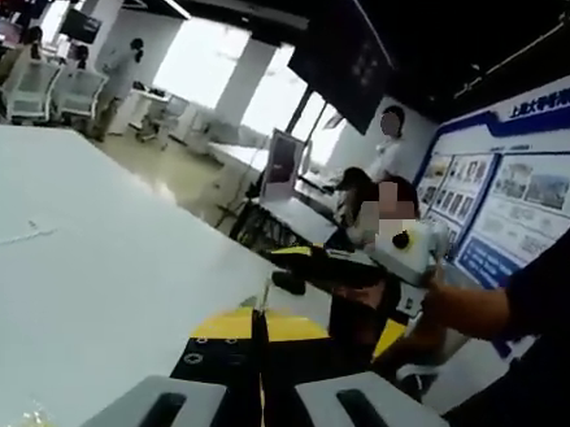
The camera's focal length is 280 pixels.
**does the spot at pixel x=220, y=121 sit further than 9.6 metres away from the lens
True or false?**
false

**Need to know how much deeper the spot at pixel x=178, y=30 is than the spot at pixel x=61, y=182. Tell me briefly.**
By about 4.03 metres.

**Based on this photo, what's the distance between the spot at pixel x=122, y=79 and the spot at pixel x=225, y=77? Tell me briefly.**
Somewhere around 2.34 metres.

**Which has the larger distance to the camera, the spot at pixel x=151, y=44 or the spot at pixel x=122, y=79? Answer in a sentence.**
That's the spot at pixel x=151, y=44.

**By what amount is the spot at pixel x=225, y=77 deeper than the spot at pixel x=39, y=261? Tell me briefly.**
By about 4.36 metres.

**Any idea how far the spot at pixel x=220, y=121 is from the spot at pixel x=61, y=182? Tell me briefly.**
About 4.59 metres.

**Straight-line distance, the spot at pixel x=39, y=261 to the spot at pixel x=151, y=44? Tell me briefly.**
Roughly 6.25 metres.

